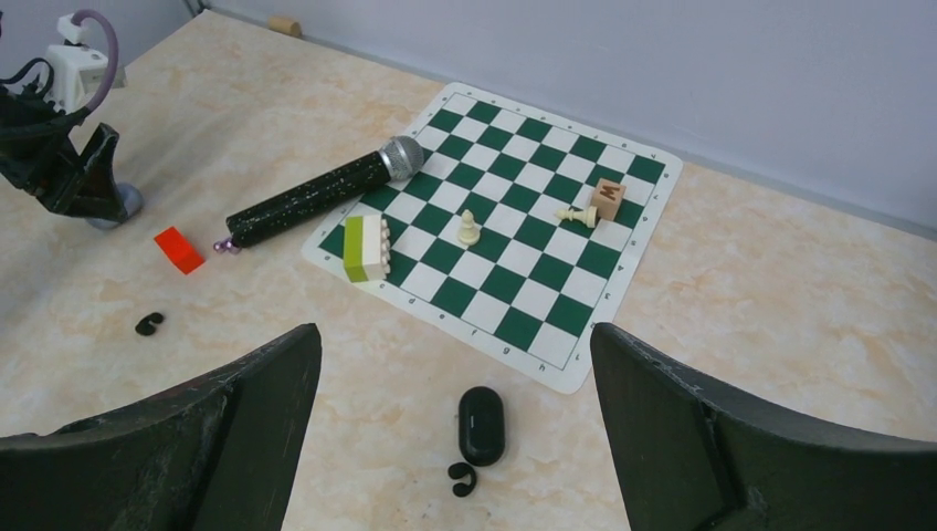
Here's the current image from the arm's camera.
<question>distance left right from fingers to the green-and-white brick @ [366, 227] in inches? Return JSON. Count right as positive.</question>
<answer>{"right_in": -4.1}</answer>
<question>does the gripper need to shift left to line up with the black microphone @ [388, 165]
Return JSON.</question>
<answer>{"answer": true}</answer>
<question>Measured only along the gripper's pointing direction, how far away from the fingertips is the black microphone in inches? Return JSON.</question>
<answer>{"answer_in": 14.3}</answer>
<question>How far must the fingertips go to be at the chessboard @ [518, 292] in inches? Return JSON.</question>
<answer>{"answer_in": 13.7}</answer>
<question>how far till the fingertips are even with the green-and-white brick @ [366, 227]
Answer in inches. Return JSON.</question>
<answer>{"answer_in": 11.0}</answer>
